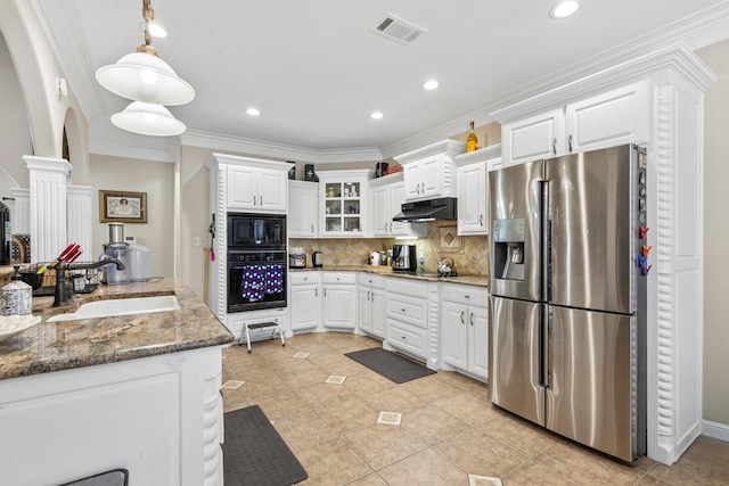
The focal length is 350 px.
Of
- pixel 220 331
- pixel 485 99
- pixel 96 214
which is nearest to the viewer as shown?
pixel 220 331

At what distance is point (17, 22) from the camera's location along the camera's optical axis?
1.85m

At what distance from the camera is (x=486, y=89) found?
3.33 metres

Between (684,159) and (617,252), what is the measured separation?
757mm

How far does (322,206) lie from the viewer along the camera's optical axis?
5152 millimetres

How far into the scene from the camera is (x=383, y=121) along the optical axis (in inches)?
166

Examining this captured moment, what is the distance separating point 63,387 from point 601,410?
2.50m

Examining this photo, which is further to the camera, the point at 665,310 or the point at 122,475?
the point at 665,310

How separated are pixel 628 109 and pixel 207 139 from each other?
444cm

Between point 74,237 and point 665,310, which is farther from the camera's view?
point 74,237

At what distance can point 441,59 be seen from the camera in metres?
2.81

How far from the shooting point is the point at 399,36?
2.49 metres

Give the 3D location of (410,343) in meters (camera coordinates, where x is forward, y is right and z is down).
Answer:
(3.79, 0.49, 1.07)

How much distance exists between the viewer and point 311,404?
9.05 feet

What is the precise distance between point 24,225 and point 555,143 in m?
3.62

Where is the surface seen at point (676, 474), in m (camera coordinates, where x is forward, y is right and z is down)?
(1.91, 1.68, 1.24)

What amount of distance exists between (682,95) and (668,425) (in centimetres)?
192

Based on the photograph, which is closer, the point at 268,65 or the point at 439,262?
the point at 268,65

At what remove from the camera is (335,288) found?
15.8ft

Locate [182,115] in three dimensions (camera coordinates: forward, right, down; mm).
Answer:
(3988, -2043, -1435)

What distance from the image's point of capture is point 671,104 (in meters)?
2.01

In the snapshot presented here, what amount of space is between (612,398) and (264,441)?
2077mm

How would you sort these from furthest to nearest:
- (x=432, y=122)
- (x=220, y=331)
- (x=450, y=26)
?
1. (x=432, y=122)
2. (x=450, y=26)
3. (x=220, y=331)
